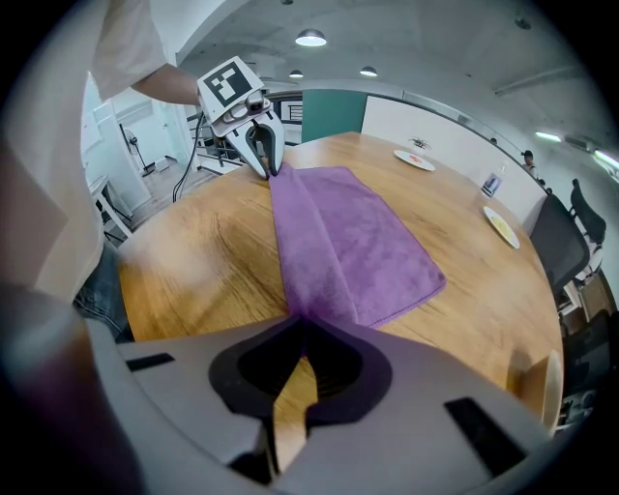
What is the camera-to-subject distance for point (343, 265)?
0.144 m

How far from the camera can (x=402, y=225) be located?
0.188 metres

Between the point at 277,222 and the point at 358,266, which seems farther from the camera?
the point at 277,222

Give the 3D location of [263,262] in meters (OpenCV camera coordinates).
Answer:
(-0.046, 0.019, 0.147)

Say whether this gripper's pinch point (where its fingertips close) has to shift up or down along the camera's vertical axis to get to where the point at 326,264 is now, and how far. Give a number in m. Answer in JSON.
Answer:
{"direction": "up", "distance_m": 0.033}

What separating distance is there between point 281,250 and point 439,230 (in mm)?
247

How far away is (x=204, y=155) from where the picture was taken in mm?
2309

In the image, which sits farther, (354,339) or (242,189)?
(242,189)

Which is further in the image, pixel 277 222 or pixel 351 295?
pixel 277 222

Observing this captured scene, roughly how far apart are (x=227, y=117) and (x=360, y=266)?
28.1 centimetres

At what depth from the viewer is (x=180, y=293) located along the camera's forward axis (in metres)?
0.119

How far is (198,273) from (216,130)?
8.47 inches

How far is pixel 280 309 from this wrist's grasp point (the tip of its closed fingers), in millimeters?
22

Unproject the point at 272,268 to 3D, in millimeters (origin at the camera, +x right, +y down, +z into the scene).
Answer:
(-36, 24, 143)

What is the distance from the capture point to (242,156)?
21.1 centimetres

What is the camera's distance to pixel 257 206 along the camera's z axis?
0.206 meters

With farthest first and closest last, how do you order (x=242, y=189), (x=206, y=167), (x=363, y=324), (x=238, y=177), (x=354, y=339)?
(x=206, y=167)
(x=238, y=177)
(x=242, y=189)
(x=363, y=324)
(x=354, y=339)

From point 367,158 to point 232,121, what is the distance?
0.352m

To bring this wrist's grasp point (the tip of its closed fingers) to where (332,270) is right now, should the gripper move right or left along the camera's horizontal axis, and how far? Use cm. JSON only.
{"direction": "right", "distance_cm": 3.1}

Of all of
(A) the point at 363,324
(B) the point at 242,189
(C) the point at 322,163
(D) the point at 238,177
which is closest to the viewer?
(A) the point at 363,324

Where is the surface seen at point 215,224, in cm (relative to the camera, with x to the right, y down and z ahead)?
(-12.8, -2.7, 18.1)

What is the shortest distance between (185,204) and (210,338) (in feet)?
0.858

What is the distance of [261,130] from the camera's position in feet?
0.693

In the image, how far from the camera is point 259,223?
18.3 cm

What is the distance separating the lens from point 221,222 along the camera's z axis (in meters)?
0.183

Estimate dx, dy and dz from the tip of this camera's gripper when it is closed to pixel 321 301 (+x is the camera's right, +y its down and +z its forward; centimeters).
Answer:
(2.0, -0.1, 2.1)

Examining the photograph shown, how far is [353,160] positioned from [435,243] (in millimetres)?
282
